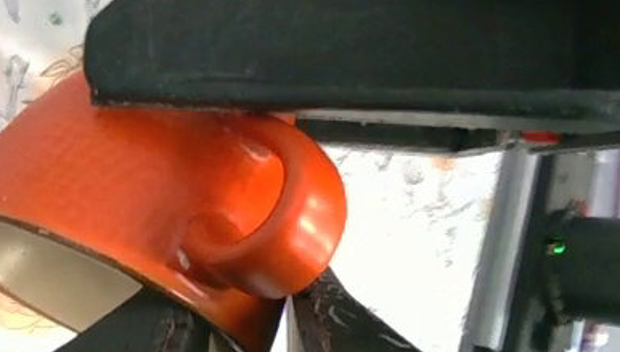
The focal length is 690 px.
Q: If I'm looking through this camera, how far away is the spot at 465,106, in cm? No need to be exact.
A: Roughly 9 cm from the viewpoint.
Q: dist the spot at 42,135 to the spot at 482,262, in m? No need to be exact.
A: Looks like 0.31 m.
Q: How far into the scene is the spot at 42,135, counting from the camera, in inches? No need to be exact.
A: 4 in from the camera.
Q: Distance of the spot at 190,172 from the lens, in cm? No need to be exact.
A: Around 11 cm.
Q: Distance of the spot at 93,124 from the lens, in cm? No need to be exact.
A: Around 11 cm.
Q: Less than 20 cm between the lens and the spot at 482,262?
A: No.
